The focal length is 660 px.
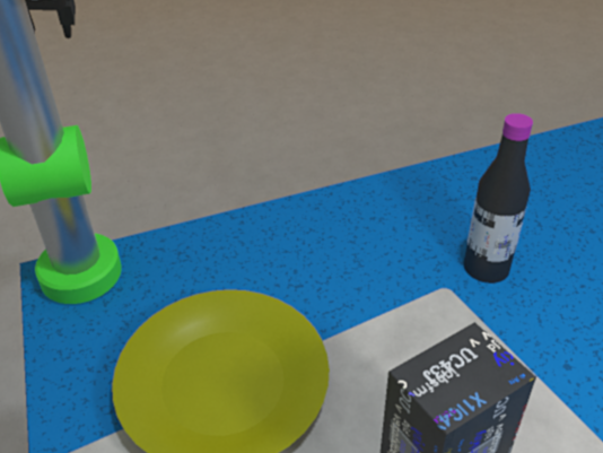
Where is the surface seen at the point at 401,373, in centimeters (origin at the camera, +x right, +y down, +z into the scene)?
(8.5, 12.5, 57.2)

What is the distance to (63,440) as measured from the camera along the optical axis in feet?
2.340

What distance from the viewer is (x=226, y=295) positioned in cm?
83.9

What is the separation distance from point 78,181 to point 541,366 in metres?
0.577

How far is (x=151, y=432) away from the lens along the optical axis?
70.2 centimetres

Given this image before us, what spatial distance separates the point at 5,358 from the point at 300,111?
4.915 feet

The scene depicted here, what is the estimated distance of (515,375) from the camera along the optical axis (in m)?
0.570

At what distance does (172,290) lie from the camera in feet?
2.878

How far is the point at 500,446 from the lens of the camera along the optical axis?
62.1 centimetres

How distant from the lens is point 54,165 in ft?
2.422

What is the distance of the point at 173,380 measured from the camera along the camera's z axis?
0.765 meters

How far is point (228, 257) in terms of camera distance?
3.032ft

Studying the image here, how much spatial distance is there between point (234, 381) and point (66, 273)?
0.901 feet

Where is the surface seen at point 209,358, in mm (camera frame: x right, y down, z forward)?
(-111, 158, 788)

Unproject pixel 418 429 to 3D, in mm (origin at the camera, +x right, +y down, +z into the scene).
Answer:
(98, 172, 569)
